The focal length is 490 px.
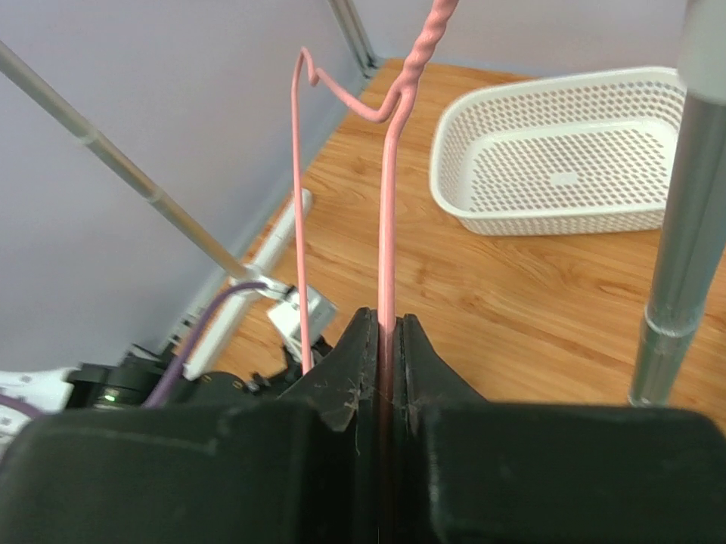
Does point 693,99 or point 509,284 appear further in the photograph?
point 509,284

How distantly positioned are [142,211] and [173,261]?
10.9cm

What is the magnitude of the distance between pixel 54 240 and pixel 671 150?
2.866 feet

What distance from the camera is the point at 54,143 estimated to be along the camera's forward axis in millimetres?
657

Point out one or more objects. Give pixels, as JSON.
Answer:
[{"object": "hanger", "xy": [385, 215]}]

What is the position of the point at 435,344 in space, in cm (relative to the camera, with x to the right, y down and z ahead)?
(10.0, 9.8, 65.6)

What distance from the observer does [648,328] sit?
0.665 feet

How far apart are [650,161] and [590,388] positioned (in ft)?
1.128

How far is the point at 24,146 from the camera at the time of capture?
24.93 inches

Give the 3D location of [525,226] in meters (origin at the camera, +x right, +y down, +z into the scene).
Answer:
(0.219, -0.061, 0.643)

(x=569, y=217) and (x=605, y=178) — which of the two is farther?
(x=605, y=178)

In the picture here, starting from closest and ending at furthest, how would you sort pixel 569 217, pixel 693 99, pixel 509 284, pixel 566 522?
pixel 566 522 → pixel 693 99 → pixel 569 217 → pixel 509 284

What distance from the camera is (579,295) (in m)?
0.614

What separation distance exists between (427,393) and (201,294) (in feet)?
2.868

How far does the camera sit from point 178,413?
0.036m

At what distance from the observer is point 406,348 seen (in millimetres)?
110

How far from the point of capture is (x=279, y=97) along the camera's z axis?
90.4cm

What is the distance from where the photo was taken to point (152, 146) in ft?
2.475
